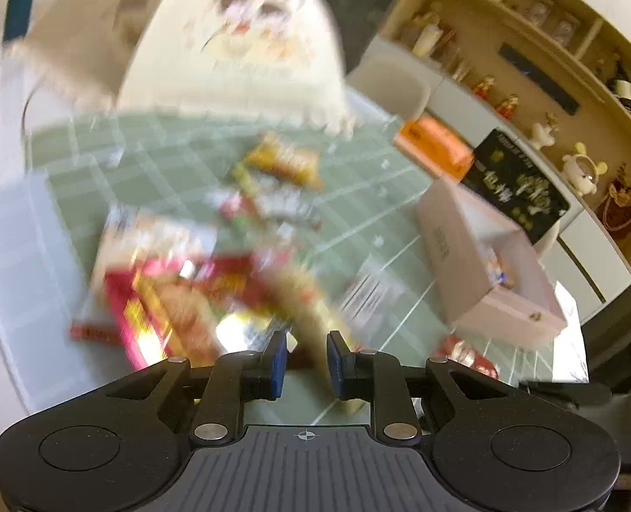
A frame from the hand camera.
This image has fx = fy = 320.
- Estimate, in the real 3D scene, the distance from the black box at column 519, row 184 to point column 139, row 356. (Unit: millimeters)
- 692 mm
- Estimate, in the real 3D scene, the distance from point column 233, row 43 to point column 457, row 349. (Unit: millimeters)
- 449 mm
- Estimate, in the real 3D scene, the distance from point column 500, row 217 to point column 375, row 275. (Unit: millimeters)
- 281 mm
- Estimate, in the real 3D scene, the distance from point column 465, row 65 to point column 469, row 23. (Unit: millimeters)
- 258 mm
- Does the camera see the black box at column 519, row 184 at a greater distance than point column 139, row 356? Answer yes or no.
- yes
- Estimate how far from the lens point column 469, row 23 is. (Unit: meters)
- 1.182 m
